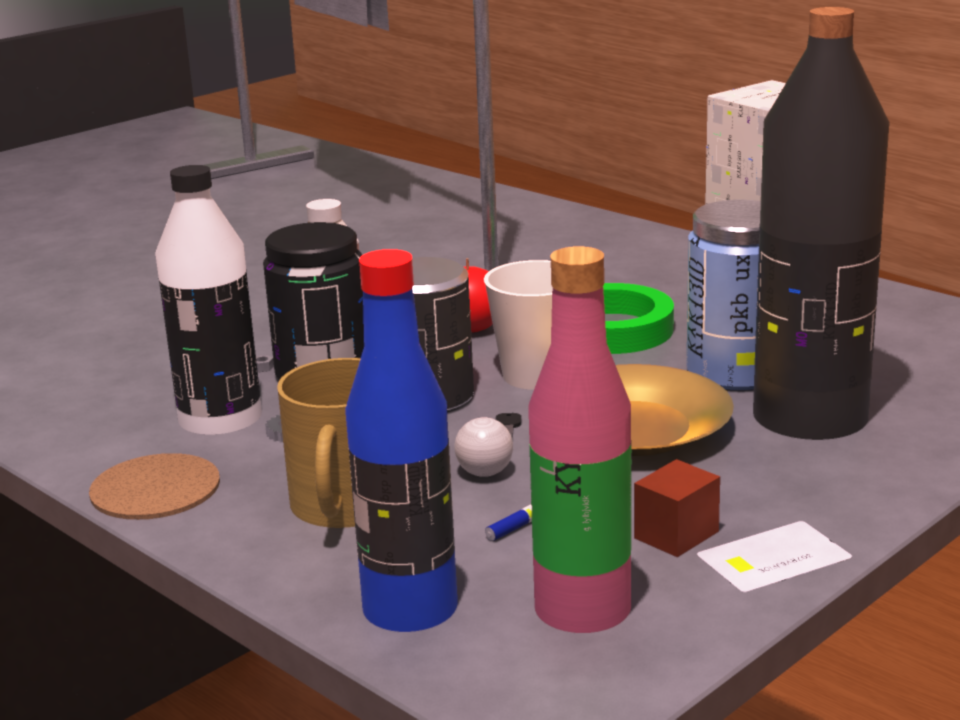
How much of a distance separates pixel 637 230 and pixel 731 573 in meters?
0.683

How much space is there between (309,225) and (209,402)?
0.597ft

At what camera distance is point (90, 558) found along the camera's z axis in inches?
88.59

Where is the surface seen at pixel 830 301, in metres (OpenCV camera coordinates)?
(0.253, -0.042, 1.074)

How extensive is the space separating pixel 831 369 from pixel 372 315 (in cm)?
40.8

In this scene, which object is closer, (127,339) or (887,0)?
(127,339)

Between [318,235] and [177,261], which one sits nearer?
[177,261]

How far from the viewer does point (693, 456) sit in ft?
3.617

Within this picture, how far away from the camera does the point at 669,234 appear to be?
156.1cm

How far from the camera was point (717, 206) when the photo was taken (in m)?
1.200

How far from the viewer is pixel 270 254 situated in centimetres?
120.3

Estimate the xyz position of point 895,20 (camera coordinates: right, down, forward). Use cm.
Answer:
(106.5, -87.1, 381.8)

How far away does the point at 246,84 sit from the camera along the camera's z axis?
1810mm

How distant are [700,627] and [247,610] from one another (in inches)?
11.10

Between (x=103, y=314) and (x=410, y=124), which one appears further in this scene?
(x=410, y=124)

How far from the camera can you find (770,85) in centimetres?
126.8

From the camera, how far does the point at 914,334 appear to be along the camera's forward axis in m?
1.293
